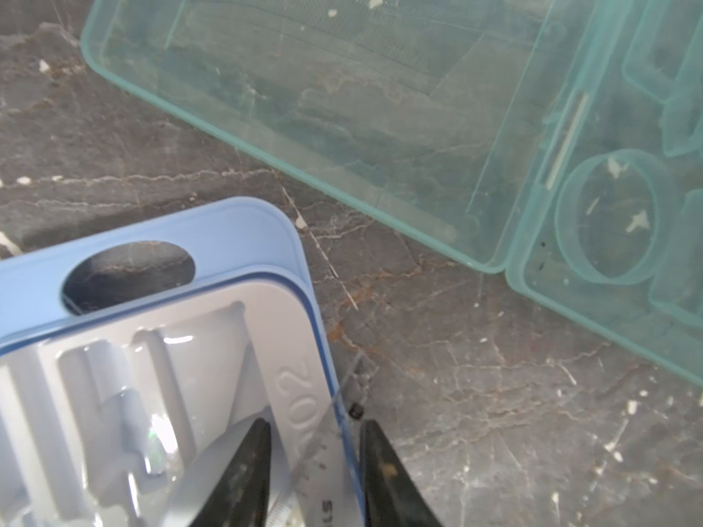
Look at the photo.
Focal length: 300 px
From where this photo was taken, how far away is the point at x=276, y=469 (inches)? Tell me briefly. The camera sees the point at x=276, y=469 at a depth of 2.7 in.
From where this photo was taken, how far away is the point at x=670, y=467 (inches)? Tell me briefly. The camera sees the point at x=670, y=467 at a depth of 5.7 in.
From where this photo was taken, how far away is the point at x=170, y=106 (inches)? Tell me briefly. The camera sees the point at x=170, y=106 at a depth of 3.3 in.
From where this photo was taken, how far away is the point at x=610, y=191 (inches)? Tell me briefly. The camera sees the point at x=610, y=191 at a depth of 5.1 in.
